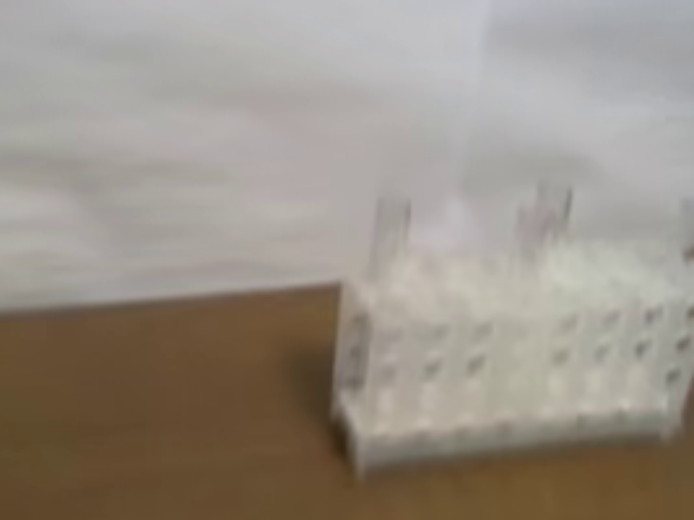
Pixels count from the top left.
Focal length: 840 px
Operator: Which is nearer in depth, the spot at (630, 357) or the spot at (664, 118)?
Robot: the spot at (630, 357)
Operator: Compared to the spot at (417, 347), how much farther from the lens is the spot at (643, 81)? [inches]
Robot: ~7.6 inches
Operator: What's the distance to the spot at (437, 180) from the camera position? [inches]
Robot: ~23.3 inches
